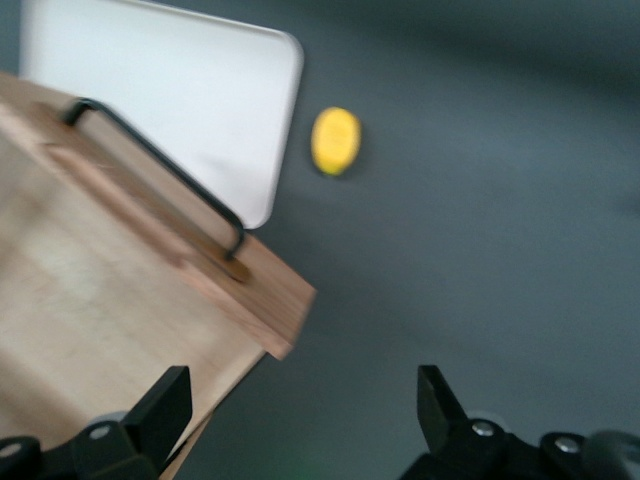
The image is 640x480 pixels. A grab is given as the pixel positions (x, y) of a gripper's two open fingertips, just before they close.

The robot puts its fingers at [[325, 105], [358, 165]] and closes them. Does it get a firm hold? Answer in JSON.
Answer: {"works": true}

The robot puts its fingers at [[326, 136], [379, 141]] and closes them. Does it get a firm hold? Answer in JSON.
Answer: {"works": false, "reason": "finger_hits_object"}

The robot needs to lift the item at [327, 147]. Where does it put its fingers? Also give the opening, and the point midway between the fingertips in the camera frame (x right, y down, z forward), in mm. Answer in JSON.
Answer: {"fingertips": [[310, 141], [363, 141]], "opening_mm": 71, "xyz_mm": [17, -132, 514]}

